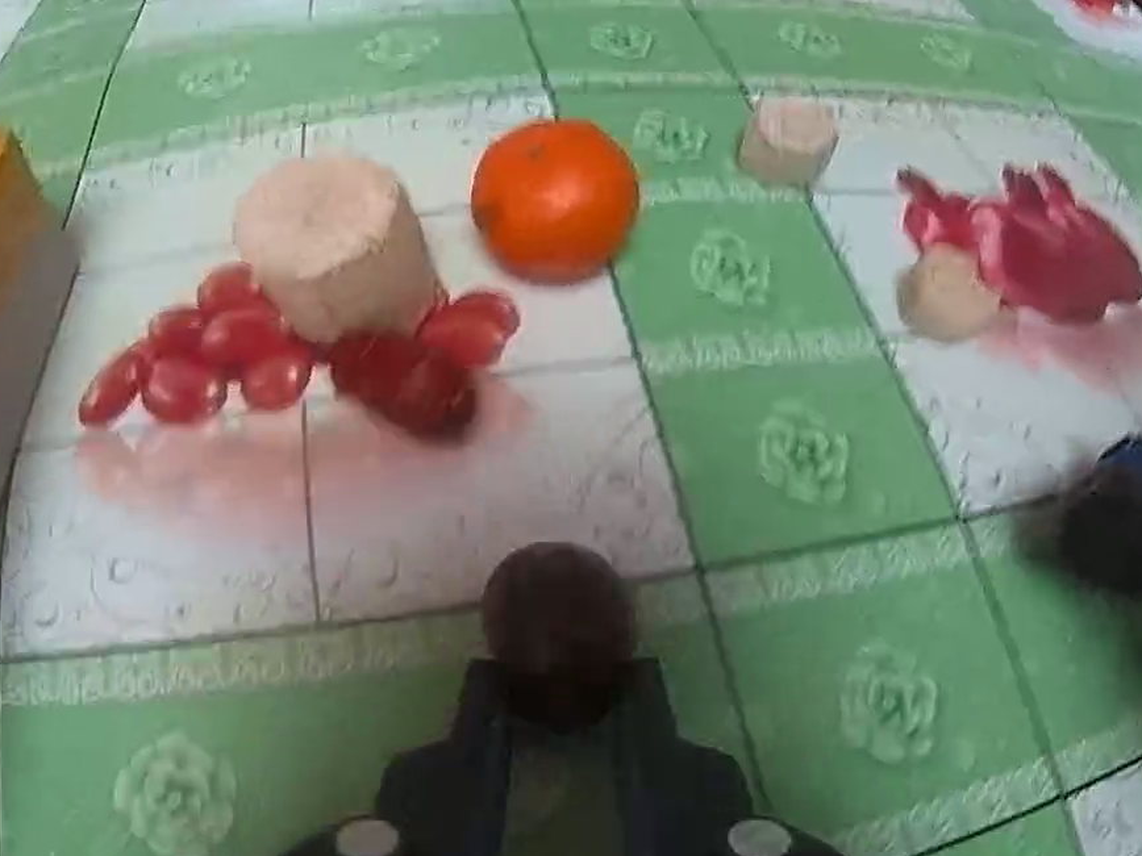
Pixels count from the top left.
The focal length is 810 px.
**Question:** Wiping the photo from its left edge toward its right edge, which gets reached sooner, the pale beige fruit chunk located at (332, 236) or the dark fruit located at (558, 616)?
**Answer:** the pale beige fruit chunk

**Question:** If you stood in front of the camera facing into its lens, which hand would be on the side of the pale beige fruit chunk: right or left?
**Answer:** right

